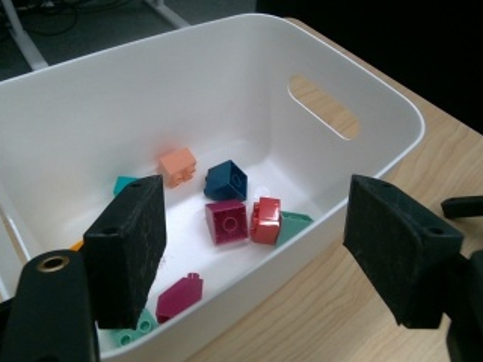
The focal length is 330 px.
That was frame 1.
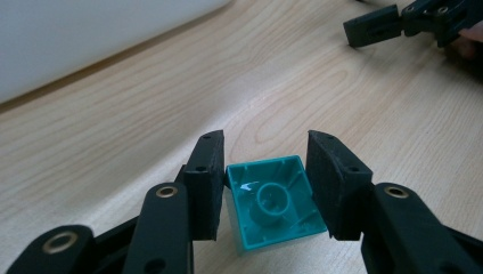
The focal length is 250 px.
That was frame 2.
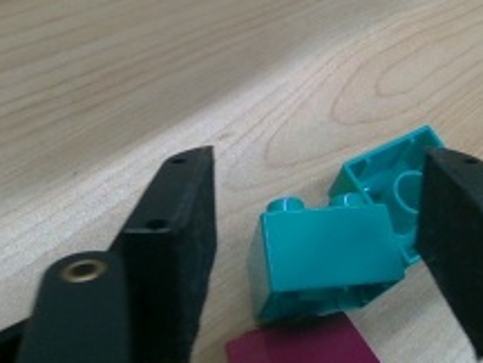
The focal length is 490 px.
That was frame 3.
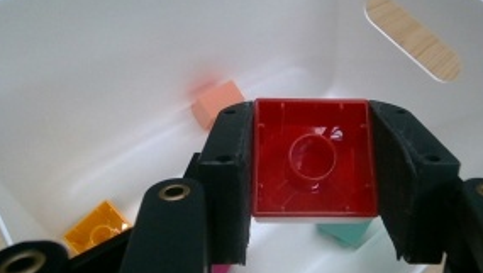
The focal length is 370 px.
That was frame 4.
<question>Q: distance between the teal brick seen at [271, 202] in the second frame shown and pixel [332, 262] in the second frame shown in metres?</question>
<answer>about 0.061 metres</answer>
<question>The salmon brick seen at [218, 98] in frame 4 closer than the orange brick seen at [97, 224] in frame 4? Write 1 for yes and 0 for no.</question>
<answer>0</answer>
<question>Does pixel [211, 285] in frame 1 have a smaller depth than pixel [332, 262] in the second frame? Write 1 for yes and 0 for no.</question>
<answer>0</answer>
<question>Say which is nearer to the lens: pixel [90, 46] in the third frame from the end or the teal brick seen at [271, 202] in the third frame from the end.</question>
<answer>the teal brick seen at [271, 202] in the third frame from the end</answer>
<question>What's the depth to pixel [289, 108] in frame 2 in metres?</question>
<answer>about 0.172 metres</answer>
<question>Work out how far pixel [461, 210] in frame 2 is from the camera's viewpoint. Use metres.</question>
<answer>about 0.153 metres</answer>
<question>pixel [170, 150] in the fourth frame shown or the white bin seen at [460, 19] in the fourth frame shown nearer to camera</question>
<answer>the white bin seen at [460, 19] in the fourth frame shown</answer>
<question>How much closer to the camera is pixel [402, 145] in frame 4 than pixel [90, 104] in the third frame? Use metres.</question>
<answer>0.079 metres</answer>
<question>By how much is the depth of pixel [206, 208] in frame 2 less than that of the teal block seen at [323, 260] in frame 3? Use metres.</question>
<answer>0.033 metres</answer>
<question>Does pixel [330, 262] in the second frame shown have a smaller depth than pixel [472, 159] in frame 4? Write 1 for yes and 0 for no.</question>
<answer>1</answer>
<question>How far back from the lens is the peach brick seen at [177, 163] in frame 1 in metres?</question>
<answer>about 0.315 metres</answer>
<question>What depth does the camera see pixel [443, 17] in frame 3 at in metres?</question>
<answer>about 0.192 metres</answer>
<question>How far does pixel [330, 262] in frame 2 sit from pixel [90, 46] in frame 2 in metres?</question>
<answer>about 0.180 metres</answer>
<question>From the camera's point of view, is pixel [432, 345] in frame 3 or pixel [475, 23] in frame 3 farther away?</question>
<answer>pixel [475, 23] in frame 3</answer>
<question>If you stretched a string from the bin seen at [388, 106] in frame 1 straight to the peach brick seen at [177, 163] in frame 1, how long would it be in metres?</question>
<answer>about 0.188 metres</answer>
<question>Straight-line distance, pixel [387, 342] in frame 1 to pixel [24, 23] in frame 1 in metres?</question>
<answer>about 2.077 metres</answer>
